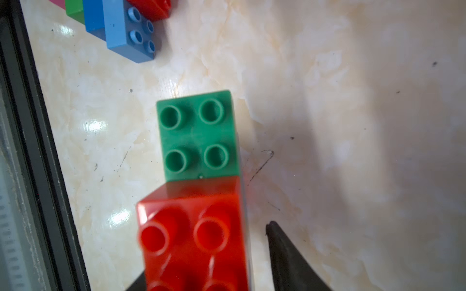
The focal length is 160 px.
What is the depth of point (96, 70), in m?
0.169
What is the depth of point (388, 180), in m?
0.121
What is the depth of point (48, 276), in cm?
19.0
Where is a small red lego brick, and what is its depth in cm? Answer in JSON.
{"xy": [154, 9], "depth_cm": 13.8}
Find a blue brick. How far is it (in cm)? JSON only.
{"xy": [94, 18], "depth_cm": 13.0}
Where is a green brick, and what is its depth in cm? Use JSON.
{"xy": [196, 119], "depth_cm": 6.8}
